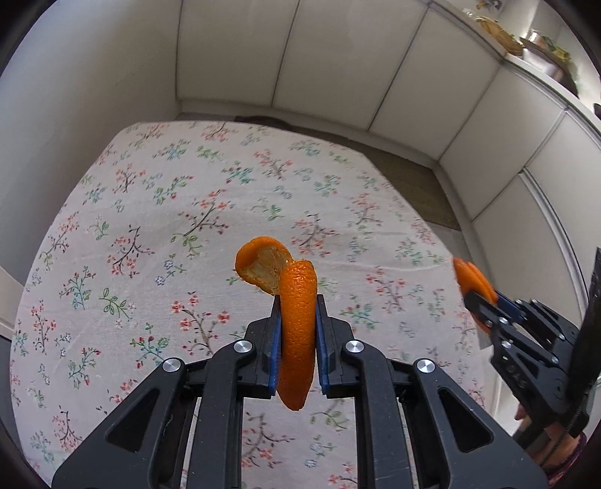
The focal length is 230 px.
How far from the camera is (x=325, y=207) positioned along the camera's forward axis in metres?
0.28

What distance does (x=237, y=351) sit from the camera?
7.3 centimetres

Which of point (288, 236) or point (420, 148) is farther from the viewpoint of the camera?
point (420, 148)

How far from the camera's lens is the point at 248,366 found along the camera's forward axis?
0.230 ft

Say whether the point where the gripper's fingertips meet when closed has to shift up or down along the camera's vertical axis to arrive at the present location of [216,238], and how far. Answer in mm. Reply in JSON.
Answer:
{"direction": "up", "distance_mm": 43}

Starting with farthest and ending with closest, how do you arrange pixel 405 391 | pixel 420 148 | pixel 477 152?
1. pixel 420 148
2. pixel 477 152
3. pixel 405 391

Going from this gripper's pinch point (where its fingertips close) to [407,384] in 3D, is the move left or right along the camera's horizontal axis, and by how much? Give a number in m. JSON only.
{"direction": "right", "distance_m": 0.036}

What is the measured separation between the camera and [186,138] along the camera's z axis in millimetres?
285

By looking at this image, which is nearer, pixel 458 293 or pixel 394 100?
pixel 458 293

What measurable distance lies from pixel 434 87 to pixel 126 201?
100.7 centimetres

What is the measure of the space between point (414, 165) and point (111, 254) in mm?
1149

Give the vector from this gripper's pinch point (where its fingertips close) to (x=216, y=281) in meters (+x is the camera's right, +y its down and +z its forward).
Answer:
(-0.078, -0.002, 0.075)

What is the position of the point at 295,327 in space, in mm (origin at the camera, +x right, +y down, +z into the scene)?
(-2, 35, 96)

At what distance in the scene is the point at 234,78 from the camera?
0.66 m

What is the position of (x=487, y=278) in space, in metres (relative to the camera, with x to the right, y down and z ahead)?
(0.677, 0.115, 0.629)

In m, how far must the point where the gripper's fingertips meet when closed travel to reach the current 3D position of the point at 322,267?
0.11

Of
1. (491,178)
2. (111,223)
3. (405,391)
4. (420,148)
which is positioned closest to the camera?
(405,391)

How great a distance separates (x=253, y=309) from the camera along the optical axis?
201 mm

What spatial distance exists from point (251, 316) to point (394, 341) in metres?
0.15

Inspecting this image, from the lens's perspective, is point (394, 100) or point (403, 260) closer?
point (403, 260)

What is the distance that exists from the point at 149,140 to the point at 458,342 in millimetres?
529

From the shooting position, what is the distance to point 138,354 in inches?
5.81

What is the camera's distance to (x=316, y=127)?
2.853ft

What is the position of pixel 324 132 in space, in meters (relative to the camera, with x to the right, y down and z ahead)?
(0.101, -0.477, 0.887)

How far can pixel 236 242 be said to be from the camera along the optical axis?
0.23 m

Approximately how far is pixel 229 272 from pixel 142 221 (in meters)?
0.11

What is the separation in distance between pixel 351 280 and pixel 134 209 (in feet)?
0.84
